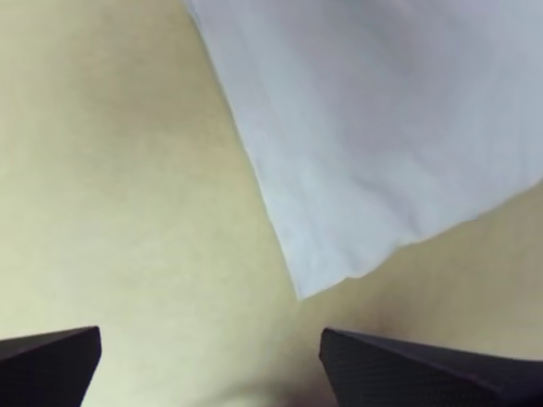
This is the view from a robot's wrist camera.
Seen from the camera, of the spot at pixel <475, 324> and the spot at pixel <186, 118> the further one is the spot at pixel <475, 324>.
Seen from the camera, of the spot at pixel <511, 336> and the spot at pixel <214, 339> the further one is the spot at pixel <511, 336>.
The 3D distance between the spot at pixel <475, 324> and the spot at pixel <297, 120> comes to 7 inches.
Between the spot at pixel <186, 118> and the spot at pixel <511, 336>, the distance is 11 inches.
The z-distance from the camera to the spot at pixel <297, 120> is 7 inches.
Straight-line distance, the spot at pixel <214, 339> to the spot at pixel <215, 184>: 3 inches.
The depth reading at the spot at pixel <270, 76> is 7 inches.
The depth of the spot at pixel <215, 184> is 7 inches.
